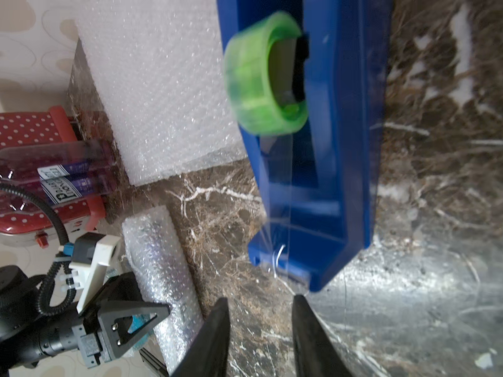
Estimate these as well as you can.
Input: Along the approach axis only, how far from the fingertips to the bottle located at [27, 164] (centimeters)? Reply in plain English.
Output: 24.0cm or so.
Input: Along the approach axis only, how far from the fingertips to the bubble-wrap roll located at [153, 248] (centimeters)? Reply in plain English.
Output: 15.4cm or so.
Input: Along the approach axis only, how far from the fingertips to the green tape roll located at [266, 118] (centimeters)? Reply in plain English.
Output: 2.5cm or so.
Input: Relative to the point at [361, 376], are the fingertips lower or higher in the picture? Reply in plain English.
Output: In the picture, the fingertips appear higher than the point at [361, 376].
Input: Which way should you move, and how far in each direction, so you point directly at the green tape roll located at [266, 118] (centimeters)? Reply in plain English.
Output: Jog 0.2cm right and 7.3cm up.
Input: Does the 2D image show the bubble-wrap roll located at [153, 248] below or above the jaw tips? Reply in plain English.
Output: In the 2D image, the bubble-wrap roll located at [153, 248] is above the jaw tips.
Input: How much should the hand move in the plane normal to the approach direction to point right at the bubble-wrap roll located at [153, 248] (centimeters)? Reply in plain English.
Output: It's 14.3cm left and 10.4cm down in the gripper's frame.
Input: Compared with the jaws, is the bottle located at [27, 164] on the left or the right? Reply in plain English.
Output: Confirmed: left.
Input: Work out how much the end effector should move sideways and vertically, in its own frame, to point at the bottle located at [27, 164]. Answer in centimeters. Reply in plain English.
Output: The in-plane displacement from the gripper axis to the bottle located at [27, 164] amounts to 36.1cm left and 2.7cm down.
